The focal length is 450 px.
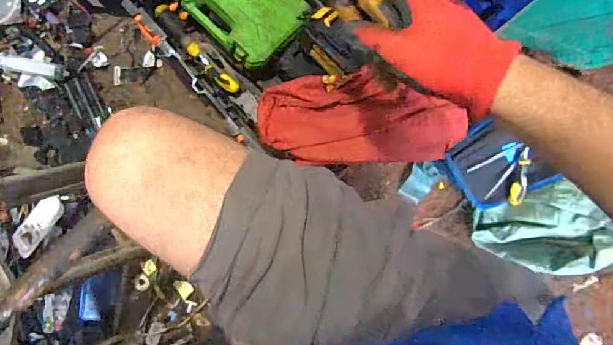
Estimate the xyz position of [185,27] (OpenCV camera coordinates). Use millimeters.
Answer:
(-227, -271, 793)

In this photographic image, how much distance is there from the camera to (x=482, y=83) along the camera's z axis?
1.156 feet

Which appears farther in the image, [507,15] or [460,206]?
[460,206]

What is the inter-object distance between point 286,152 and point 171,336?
0.459 m

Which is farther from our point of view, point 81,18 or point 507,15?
point 81,18

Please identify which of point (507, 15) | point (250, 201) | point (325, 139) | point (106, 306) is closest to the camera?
point (250, 201)

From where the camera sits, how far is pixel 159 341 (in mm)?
836

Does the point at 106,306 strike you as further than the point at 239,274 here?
Yes

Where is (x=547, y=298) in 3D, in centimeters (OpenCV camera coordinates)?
(21.9, 11.6, 47.4)

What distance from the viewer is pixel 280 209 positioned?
374 mm

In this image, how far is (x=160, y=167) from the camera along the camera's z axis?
0.355 meters

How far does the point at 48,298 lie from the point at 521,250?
0.853m

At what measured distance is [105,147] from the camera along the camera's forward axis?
36.1 centimetres

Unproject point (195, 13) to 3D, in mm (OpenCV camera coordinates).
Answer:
(-191, -270, 721)

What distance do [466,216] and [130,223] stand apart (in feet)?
2.125

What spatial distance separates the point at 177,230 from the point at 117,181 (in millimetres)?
66

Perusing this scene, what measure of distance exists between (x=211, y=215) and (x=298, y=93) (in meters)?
0.363

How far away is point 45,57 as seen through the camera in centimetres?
83.9

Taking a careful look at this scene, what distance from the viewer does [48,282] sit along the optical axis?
0.479 meters

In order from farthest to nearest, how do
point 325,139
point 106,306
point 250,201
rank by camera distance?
point 106,306 → point 325,139 → point 250,201

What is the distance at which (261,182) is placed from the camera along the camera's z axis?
382mm

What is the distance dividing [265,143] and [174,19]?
339 mm

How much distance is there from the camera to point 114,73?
0.832 m
